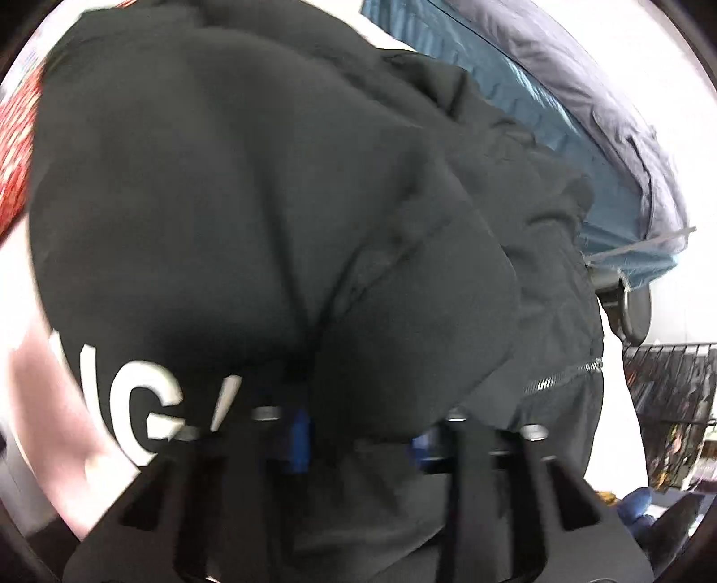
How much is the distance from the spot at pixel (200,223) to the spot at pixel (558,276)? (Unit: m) Looks like 0.259 m.
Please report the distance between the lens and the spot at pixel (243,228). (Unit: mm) It's about 121 mm away.
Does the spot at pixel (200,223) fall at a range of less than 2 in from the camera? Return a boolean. False
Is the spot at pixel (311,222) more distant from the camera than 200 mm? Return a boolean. False
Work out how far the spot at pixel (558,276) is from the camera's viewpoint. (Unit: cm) 19.1 cm, roughly.
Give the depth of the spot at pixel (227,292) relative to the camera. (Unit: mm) 117 mm.
